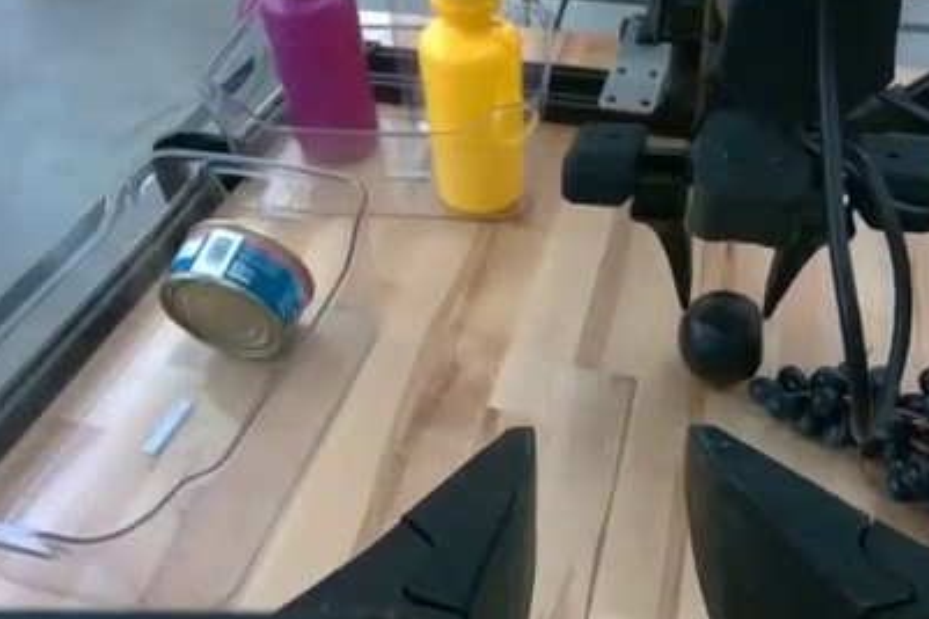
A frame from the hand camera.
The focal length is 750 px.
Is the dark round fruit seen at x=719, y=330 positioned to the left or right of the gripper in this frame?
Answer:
right
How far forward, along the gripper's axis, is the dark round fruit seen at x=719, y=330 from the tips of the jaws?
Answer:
32.5 centimeters
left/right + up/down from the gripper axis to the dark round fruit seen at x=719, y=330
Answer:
9.1 centimeters right and 10.3 centimeters down
